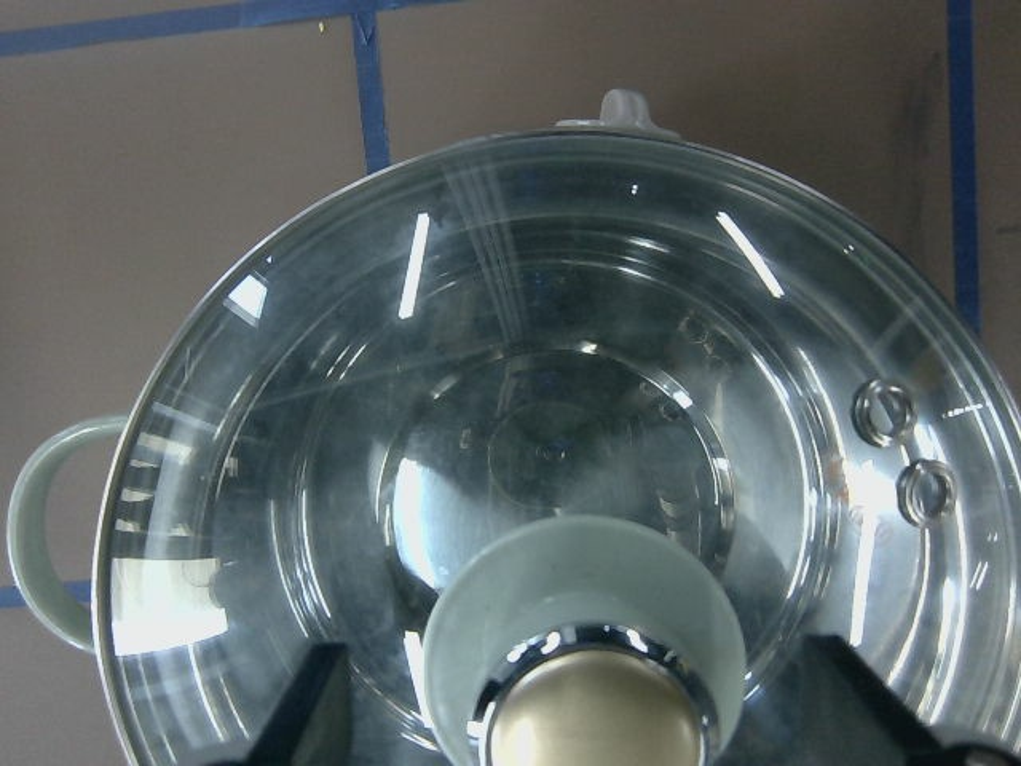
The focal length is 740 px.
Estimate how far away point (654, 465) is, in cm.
27.6
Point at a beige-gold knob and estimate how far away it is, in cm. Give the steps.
Position in the image: (591, 706)
Endpoints: (498, 706), (691, 706)
Span in the image = 691 - 498 = 193 px
Actual span: about 3.4 cm
Depth = focal length * actual span / span in the image = 740 * 3.4 / 193 = 13.0 cm
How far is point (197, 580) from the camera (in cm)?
20.2
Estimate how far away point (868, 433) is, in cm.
21.2
